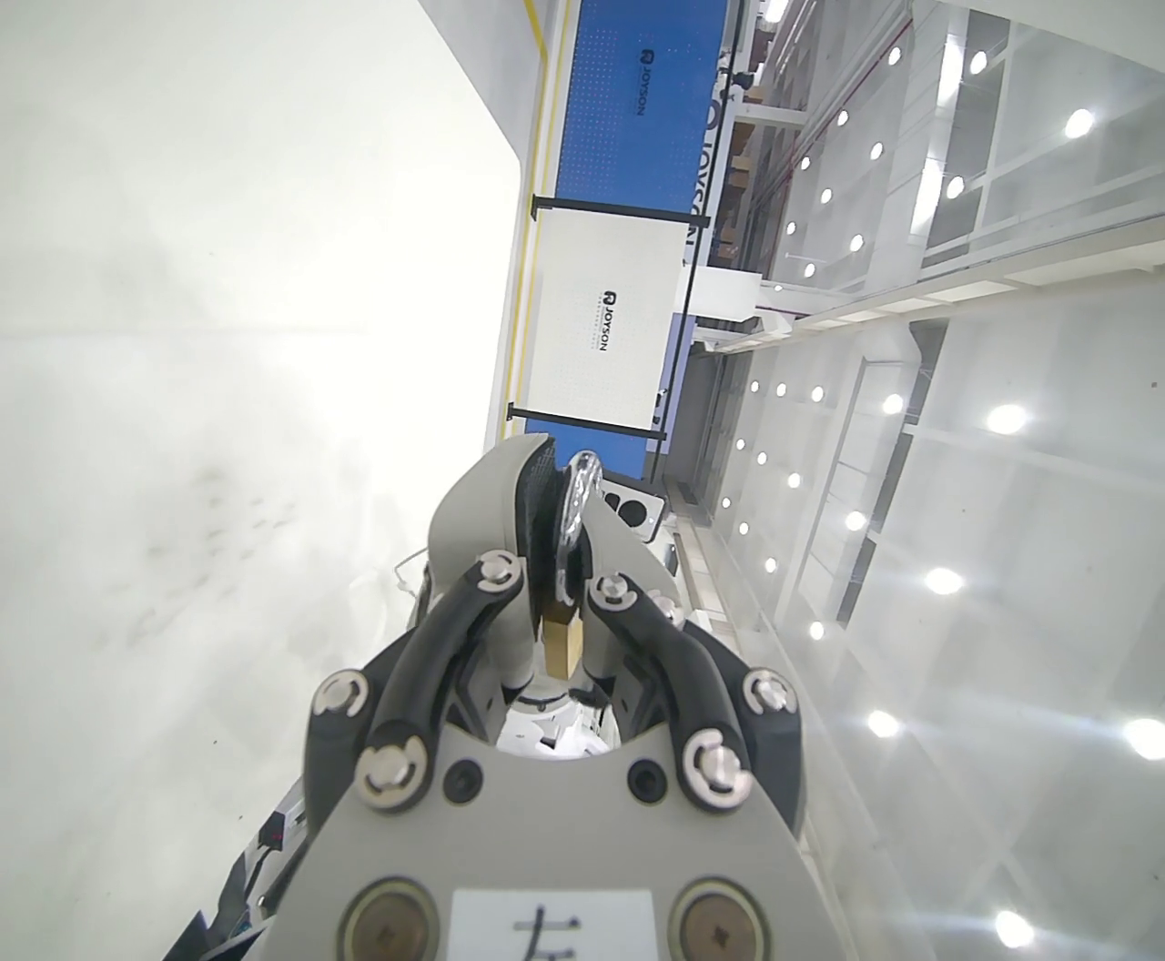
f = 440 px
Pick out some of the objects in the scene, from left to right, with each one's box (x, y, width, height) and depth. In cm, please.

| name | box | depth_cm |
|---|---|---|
| blue partition panel | [524, 419, 123, 59] | 320.9 |
| white partition panel | [525, 209, 162, 221] | 287.6 |
| blue partition panel | [555, 0, 171, 212] | 239.3 |

